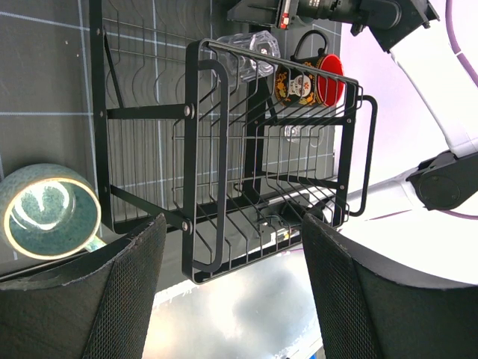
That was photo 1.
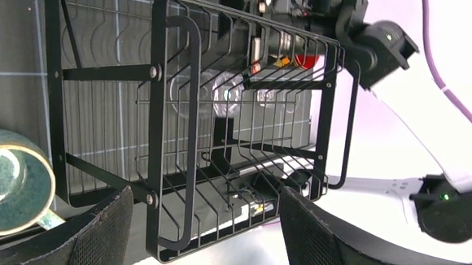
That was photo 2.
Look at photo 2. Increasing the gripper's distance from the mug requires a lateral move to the right.
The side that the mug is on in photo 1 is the left.
